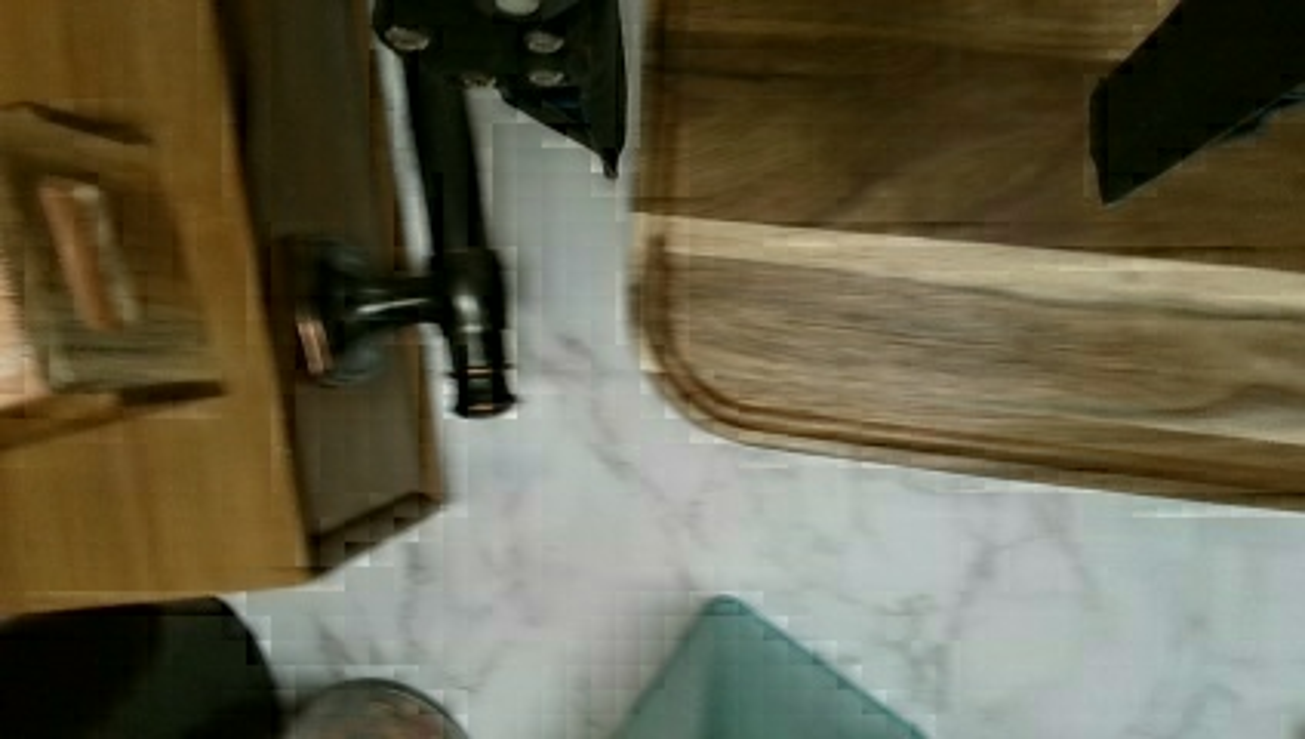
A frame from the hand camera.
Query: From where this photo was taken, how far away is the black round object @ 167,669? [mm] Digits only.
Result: 378
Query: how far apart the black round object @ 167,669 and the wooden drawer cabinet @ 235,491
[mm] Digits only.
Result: 140
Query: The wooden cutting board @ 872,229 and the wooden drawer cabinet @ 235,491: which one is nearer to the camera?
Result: wooden drawer cabinet
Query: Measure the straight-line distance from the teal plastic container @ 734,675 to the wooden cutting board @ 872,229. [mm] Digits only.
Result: 176
